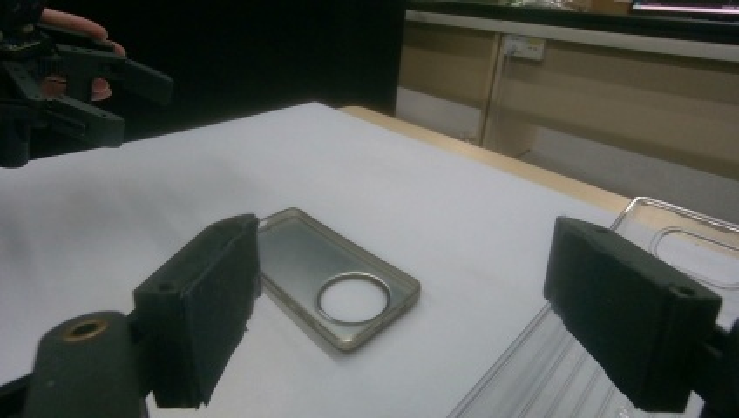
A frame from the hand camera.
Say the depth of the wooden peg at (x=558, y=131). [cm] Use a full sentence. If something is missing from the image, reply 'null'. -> null
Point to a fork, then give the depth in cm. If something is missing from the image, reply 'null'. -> null
is the spot at (x=595, y=305) nearer to camera compared to the spot at (x=569, y=86) -> yep
